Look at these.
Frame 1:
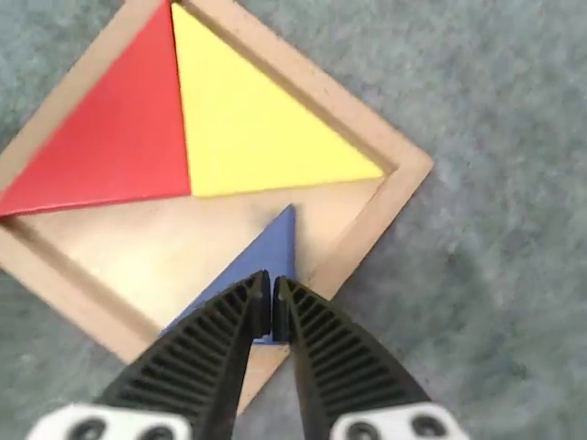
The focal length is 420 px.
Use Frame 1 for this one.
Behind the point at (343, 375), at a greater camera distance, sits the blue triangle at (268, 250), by 7 centimetres.
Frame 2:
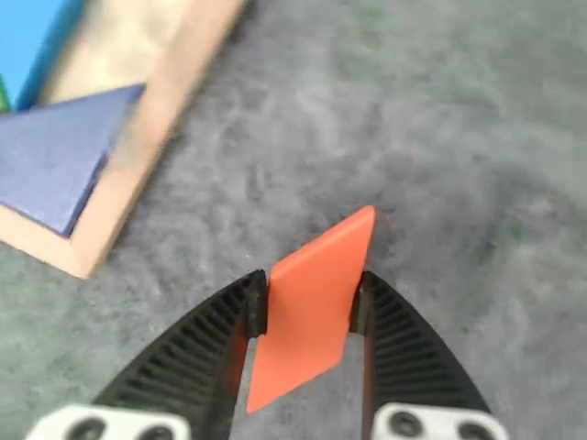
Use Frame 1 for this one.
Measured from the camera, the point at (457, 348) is 16 centimetres away.
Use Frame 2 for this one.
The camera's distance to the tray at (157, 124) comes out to 12 centimetres.
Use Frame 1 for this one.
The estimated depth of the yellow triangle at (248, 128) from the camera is 16 centimetres.
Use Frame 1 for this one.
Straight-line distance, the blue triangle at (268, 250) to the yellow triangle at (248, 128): 5 centimetres.
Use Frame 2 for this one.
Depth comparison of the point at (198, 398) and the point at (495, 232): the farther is the point at (495, 232).
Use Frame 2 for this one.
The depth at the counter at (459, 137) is 13 centimetres.
